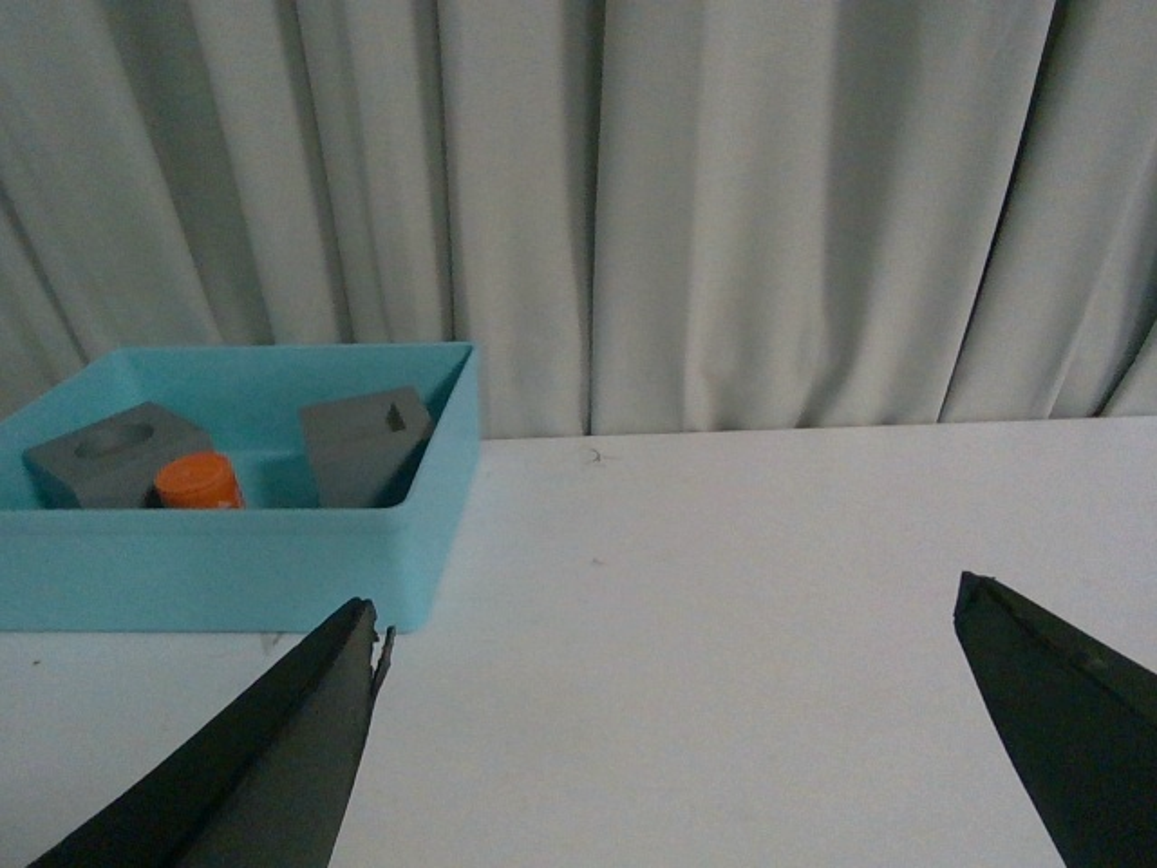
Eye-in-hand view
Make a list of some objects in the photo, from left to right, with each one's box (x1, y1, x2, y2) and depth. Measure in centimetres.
1. gray curtain: [0, 0, 1157, 436]; 53.7 cm
2. gray block: [24, 401, 213, 508]; 48.1 cm
3. orange cylinder: [154, 452, 244, 508]; 47.3 cm
4. gray block: [298, 387, 434, 508]; 49.1 cm

